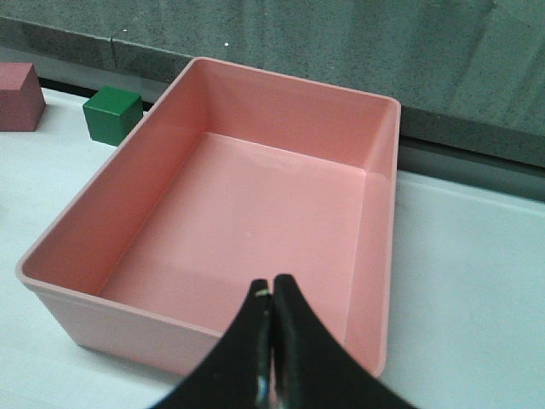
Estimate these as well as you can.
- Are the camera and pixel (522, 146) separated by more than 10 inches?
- yes
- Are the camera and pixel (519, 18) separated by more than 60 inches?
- no
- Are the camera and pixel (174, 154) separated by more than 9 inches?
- yes
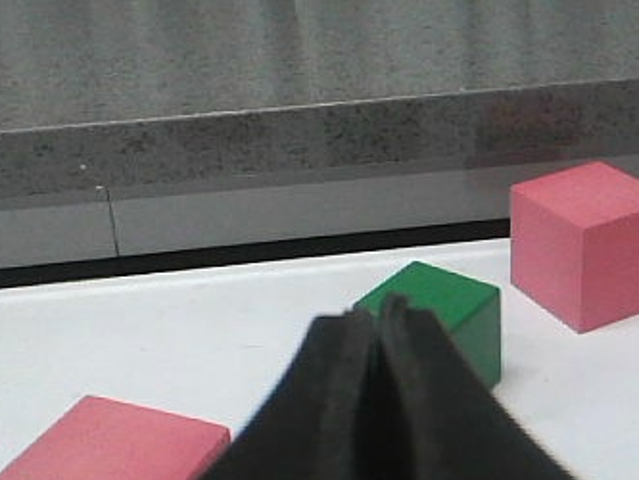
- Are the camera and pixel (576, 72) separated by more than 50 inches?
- no
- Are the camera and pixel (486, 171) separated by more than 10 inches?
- yes
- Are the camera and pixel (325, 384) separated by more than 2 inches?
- yes
